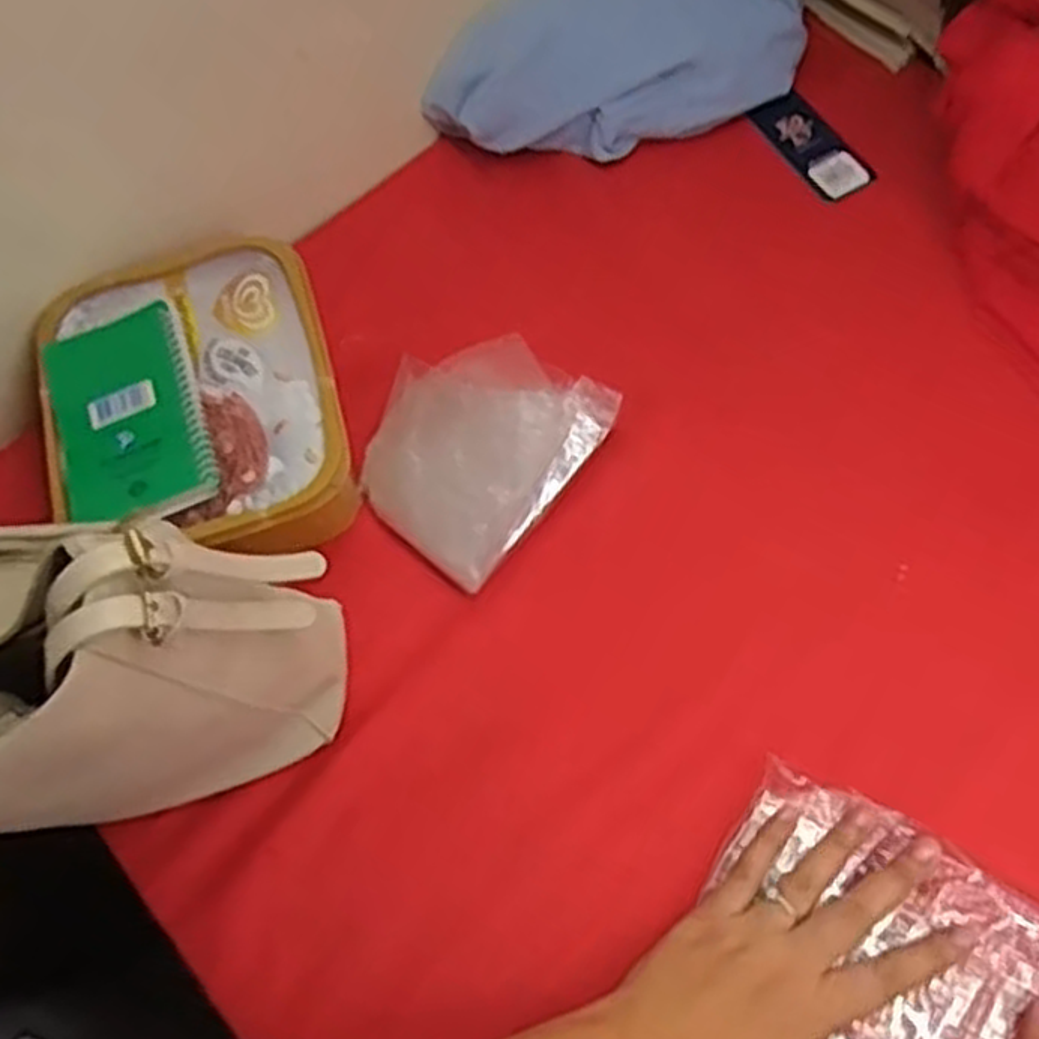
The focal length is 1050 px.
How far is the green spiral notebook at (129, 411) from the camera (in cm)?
60.8
